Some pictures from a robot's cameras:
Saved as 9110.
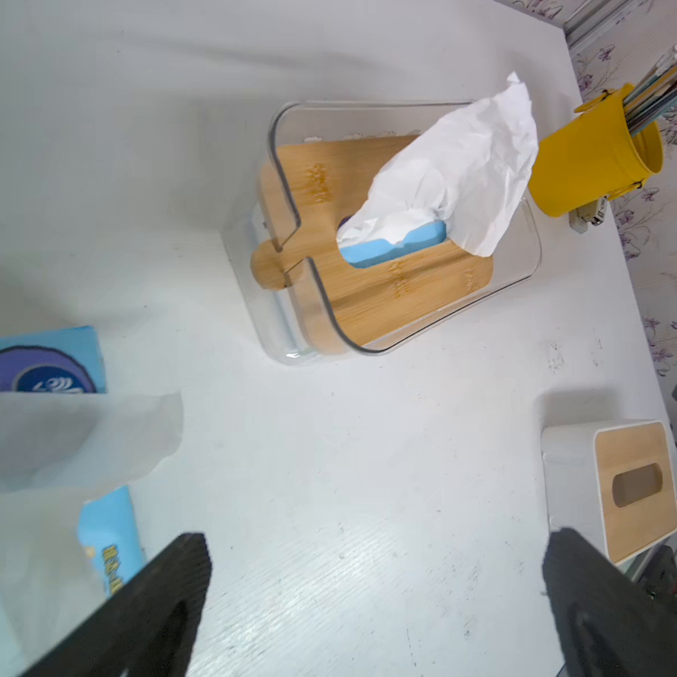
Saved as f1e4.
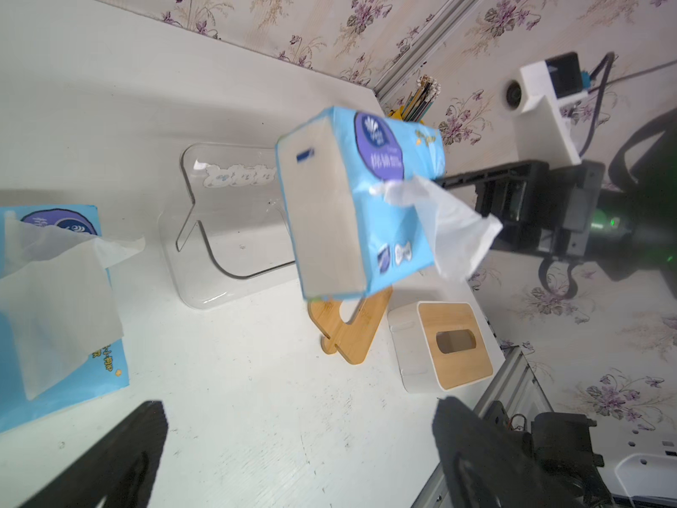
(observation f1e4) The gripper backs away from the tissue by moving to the right.
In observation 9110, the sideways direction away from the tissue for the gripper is left.
